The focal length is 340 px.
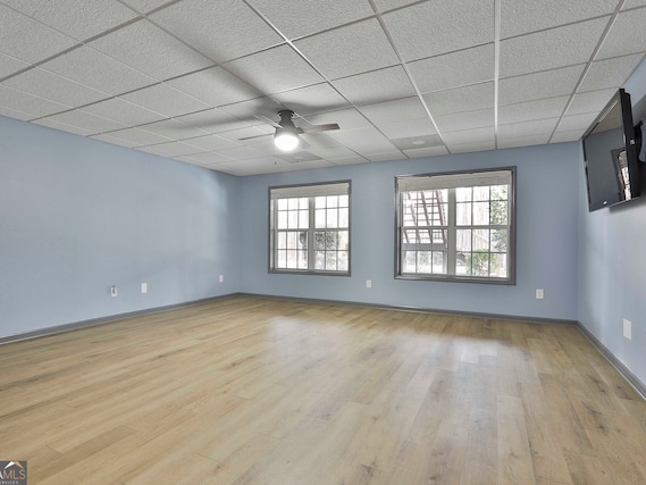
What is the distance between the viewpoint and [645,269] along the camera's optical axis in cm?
253

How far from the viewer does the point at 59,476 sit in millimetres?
1555

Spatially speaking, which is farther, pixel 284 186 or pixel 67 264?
pixel 284 186

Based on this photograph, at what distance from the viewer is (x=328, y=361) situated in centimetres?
316

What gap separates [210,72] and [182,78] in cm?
30

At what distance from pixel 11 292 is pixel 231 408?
3.22 metres

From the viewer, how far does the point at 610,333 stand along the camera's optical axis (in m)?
3.27

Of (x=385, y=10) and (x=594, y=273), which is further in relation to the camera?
(x=594, y=273)

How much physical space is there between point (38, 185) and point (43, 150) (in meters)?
0.43

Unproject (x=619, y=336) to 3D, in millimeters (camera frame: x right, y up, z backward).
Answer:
(2618, -833, -3036)

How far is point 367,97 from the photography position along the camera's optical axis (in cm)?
319

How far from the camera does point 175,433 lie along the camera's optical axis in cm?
194

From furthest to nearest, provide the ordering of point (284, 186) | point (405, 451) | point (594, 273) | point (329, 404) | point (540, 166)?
1. point (284, 186)
2. point (540, 166)
3. point (594, 273)
4. point (329, 404)
5. point (405, 451)

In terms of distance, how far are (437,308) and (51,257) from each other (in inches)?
208

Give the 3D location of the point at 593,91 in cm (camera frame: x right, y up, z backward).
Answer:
(242, 135, -307)

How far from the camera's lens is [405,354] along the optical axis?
11.0 feet

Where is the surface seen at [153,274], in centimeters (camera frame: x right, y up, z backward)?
(-265, -50, -525)

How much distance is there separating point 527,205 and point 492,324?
5.78 feet

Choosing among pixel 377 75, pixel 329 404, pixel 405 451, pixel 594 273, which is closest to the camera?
pixel 405 451

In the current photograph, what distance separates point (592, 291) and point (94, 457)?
481cm

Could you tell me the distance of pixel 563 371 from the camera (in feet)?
9.68

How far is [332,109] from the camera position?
11.4ft

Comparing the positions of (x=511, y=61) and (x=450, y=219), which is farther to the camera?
(x=450, y=219)
